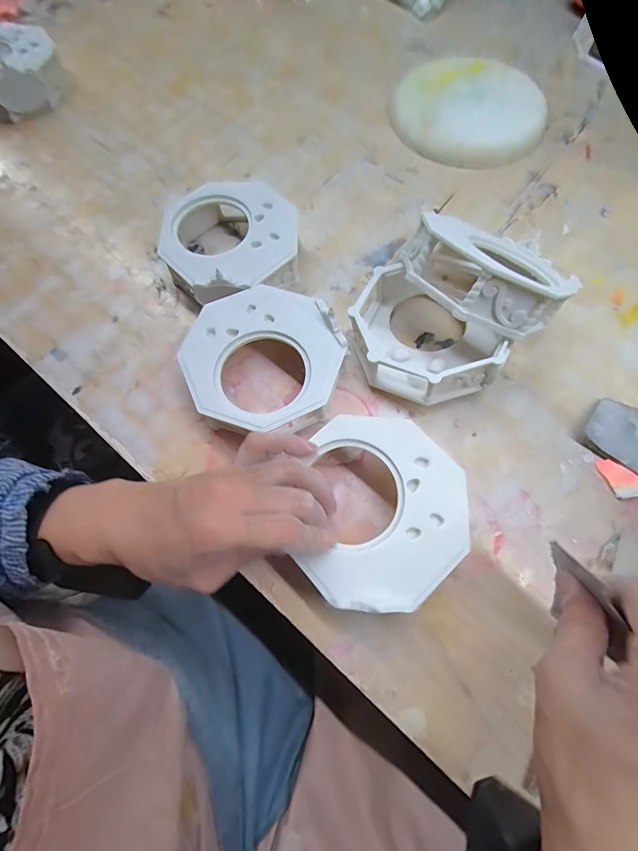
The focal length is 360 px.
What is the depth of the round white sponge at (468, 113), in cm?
40.2
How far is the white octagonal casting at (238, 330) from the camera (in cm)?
27.9
